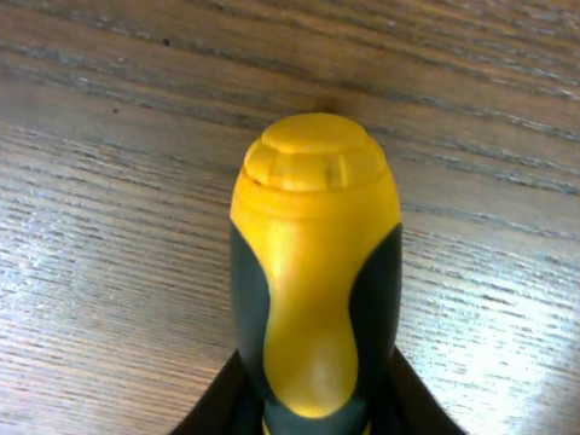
### Estimate how far pixel [480, 102] lies from pixel [204, 221] in the physical scene. Give it in inches. Answer in JSON.
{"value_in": 2.4}

### If you stretched a string from pixel [280, 198] straight to pixel [352, 206], how long would it be (inches)? Answer in JSON.
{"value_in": 0.4}

### Estimate depth: pixel [509, 104]. Give it in inches. Answer in JSON.
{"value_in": 2.8}

### Please give distance of pixel [509, 104] from pixel [465, 267]. Give it in inches. Answer in JSON.
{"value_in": 1.4}

### Which one's nearer, pixel [465, 267] or pixel [290, 295]? Answer in JSON.
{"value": "pixel [290, 295]"}

### What is the distance between the camera and pixel [480, 102] (inches)? Answer in JSON.
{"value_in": 2.8}

